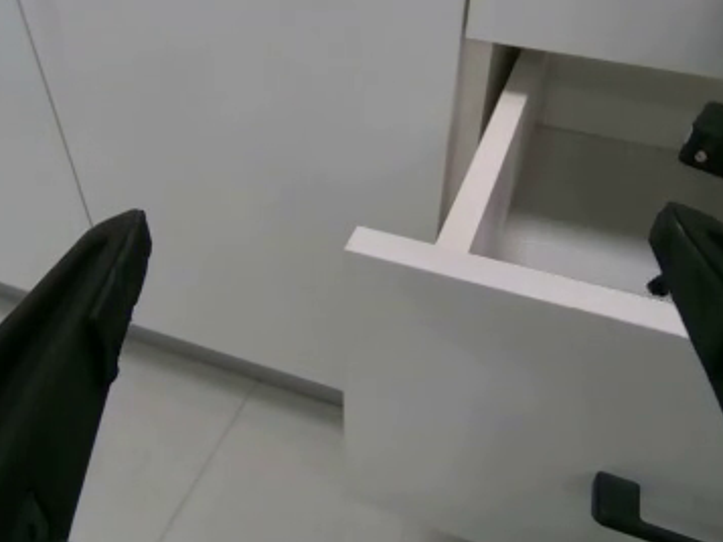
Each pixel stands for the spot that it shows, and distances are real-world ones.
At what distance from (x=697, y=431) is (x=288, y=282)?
423 millimetres

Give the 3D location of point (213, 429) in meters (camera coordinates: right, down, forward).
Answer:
(-0.173, 0.186, 0.767)

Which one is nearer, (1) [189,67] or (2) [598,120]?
(1) [189,67]

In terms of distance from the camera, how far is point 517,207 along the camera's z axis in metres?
0.578

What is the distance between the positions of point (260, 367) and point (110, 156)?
0.307 metres

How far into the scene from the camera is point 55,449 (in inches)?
3.44

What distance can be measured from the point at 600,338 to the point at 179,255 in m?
0.498

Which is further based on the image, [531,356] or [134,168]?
[134,168]

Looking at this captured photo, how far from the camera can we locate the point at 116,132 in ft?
1.963

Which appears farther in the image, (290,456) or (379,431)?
(290,456)

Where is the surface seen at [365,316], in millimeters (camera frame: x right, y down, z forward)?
(2, 21, 299)

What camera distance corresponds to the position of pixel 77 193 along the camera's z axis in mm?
669

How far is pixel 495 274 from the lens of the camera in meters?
0.269

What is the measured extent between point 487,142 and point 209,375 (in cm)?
52.4

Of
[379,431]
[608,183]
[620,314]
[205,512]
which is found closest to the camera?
[620,314]

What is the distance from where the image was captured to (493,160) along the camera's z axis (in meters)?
0.409

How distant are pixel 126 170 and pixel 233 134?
0.447 feet

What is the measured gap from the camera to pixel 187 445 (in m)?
0.753

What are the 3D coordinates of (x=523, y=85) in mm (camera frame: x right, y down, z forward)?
(115, -131, 466)

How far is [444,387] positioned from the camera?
0.315 m

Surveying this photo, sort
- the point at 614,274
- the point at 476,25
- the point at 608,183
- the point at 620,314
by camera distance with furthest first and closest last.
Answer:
the point at 608,183
the point at 614,274
the point at 476,25
the point at 620,314

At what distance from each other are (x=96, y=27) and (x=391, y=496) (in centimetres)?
43.6

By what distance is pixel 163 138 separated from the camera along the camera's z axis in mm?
584
